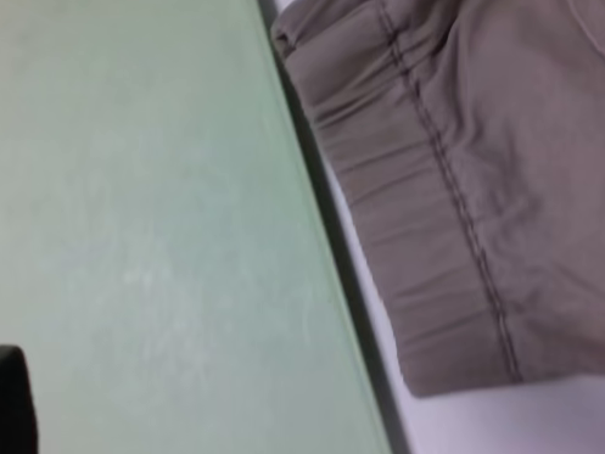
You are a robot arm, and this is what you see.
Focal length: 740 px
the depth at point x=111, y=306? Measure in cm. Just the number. 33.3
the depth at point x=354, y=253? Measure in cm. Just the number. 31.6
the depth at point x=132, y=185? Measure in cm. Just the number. 33.5
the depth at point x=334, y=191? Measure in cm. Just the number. 32.0
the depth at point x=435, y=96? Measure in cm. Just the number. 28.8
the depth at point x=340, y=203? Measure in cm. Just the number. 31.9
